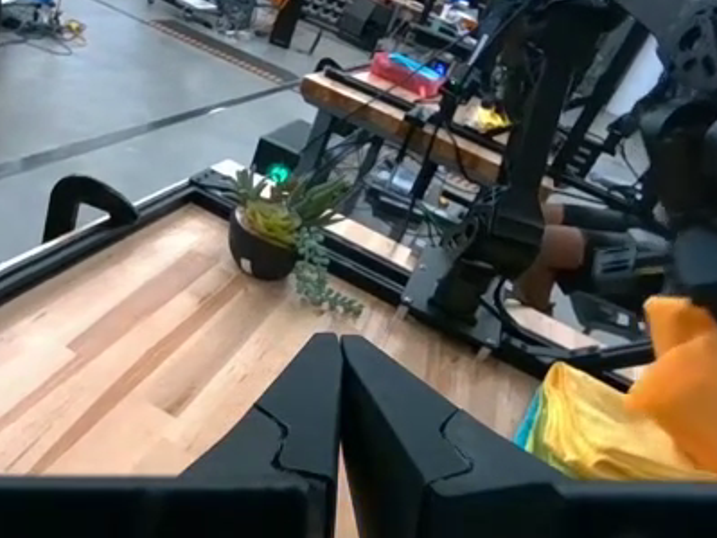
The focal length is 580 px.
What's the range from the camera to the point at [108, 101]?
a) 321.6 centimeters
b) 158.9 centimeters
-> a)
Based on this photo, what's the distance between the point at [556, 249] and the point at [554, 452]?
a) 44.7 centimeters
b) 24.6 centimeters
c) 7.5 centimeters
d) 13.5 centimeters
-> b)
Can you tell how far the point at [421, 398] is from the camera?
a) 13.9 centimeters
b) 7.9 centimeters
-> b)
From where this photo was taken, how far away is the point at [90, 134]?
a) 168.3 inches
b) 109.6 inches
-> b)
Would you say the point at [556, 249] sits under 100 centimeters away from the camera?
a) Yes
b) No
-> a)
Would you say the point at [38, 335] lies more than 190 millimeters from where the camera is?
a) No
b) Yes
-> b)
